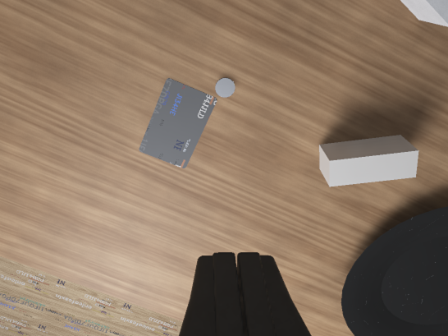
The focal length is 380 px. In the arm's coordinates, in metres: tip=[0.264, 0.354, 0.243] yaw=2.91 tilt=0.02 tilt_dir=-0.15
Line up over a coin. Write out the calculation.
Coin: pixel (225, 87)
Spot straight below the gripper: (217, 67)
Offset right in the picture ≈ 0.008 m
Offset up in the picture ≈ -0.019 m
Picture right, in the arm's axes = (cos(yaw), sin(yaw)) = (cos(2.91), sin(2.91)) = (-0.973, 0.230)
Picture up, in the arm's axes = (-sin(yaw), cos(yaw)) = (-0.230, -0.973)
Move = offset right × picture right + offset up × picture up = 0.008 × (-0.973, 0.230) + (-0.019) × (-0.230, -0.973) = (-0.003, 0.020) m
Goal = tip + move = (0.264, 0.354) + (-0.003, 0.020) = (0.261, 0.374) m
Length of the move = √((-0.003)² + 0.020²) = 0.02022 m
Already lined up (within 0.02 m)? 0.02022 ≥ 0.02, so no
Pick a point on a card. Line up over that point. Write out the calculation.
Card: pixel (177, 123)
Spot straight below the gripper: (217, 67)
Offset right in the picture ≈ -0.040 m
Offset up in the picture ≈ -0.057 m
Picture right, in the arm's axes = (cos(yaw), sin(yaw)) = (cos(2.91), sin(2.91)) = (-0.973, 0.230)
Picture up, in the arm's axes = (-sin(yaw), cos(yaw)) = (-0.230, -0.973)
Move = offset right × picture right + offset up × picture up = -0.040 × (-0.973, 0.230) + (-0.057) × (-0.230, -0.973) = (0.052, 0.046) m
Goal = tip + move = (0.264, 0.354) + (0.052, 0.046) = (0.316, 0.400) m
Length of the move = √(0.052² + 0.046²) = 0.069 m
Already lined up (within 0.02 m)? 0.069 ≥ 0.02, so no
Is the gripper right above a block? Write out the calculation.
Block: pixel (368, 160)
Spot straight below the gripper: (217, 67)
Offset right in the picture ≈ 0.142 m
Offset up in the picture ≈ -0.080 m
Picture right, in the arm's axes = (cos(yaw), sin(yaw)) = (cos(2.91), sin(2.91)) = (-0.973, 0.230)
Picture up, in the arm's axes = (-sin(yaw), cos(yaw)) = (-0.230, -0.973)
Move = offset right × picture right + offset up × picture up = 0.142 × (-0.973, 0.230) + (-0.080) × (-0.230, -0.973) = (-0.120, 0.111) m
Goal = tip + move = (0.264, 0.354) + (-0.120, 0.111) = (0.144, 0.465) m
Length of the move = √((-0.120)² + 0.111²) = 0.163 m
Lined up (within 0.02 m)? 0.163 ≥ 0.02, so no
